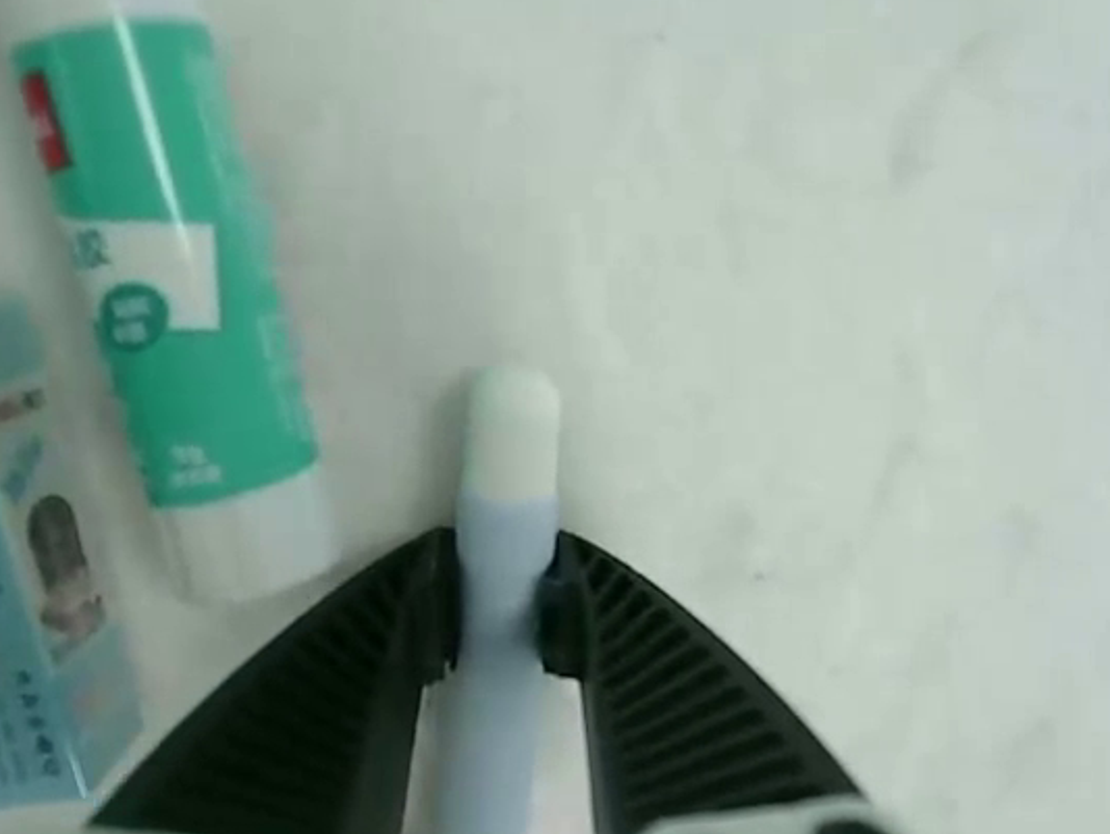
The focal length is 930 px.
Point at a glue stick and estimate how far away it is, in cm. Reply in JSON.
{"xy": [98, 15], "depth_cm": 11.1}
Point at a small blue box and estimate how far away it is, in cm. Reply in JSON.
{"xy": [15, 635], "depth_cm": 12.1}
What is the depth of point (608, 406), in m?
0.153
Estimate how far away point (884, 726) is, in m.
0.173
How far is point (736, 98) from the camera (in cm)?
14.2
